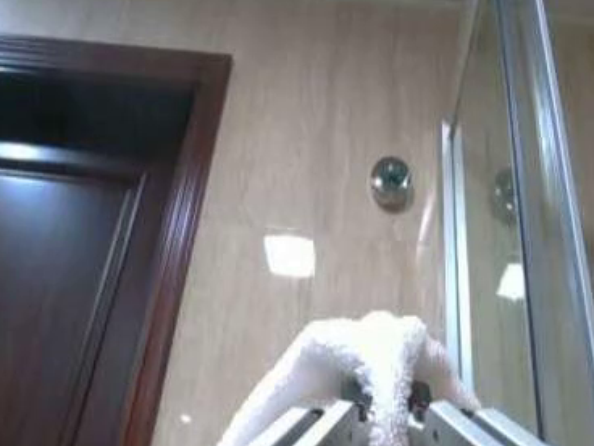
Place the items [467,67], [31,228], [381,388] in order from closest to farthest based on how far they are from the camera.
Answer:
[381,388], [467,67], [31,228]

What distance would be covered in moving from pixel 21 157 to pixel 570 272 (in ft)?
4.340

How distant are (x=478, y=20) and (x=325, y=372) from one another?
0.903 meters

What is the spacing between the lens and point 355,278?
3.510 ft

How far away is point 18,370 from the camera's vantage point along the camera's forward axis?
114.1cm

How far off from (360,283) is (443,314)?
0.171m

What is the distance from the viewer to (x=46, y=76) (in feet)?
4.441

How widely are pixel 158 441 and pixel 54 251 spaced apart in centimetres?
50.2

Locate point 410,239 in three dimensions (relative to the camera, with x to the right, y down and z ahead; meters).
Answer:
(0.245, 0.027, 1.105)

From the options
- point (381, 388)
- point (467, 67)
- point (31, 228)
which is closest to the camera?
point (381, 388)

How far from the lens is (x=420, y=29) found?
1389mm

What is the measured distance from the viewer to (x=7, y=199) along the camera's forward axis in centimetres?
134.4

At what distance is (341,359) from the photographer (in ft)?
0.688

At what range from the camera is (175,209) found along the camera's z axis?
3.773 feet

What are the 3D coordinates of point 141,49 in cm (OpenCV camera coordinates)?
(-38.6, -32.7, 137.3)

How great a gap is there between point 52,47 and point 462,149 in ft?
3.365

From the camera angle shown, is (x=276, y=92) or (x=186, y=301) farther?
(x=276, y=92)

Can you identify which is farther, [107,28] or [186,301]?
[107,28]

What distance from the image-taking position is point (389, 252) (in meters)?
1.094

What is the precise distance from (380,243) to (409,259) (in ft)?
0.220

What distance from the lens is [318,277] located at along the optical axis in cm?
107.8

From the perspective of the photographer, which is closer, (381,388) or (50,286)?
(381,388)

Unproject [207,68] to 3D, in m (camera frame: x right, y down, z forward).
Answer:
(-0.217, -0.285, 1.334)
